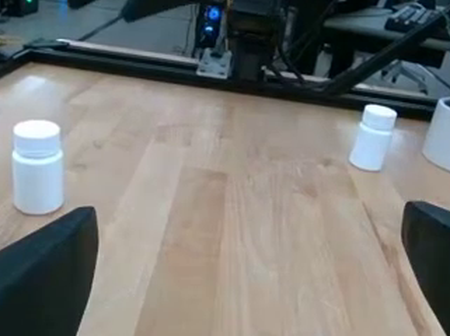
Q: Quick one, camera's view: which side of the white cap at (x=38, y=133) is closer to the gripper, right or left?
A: Right
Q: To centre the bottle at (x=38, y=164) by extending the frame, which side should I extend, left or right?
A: Left
